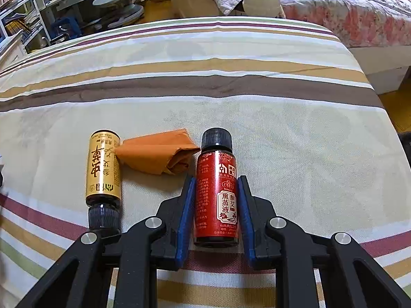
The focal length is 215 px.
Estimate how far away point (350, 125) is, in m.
0.16
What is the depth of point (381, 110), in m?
0.17
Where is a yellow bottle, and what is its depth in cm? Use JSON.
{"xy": [104, 169], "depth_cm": 11.7}
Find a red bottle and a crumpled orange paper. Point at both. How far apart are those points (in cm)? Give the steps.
Red bottle: pixel (216, 194), depth ≈ 10.5 cm
Crumpled orange paper: pixel (161, 157), depth ≈ 12.1 cm
Gap across the image ≈ 3.6 cm
Depth gap = 12.1 - 10.5 = 1.6 cm
Straight-line distance = √(gap across the image² + depth gap²) = √(3.6² + 1.6²) = 3.9 cm
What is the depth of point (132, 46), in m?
0.26
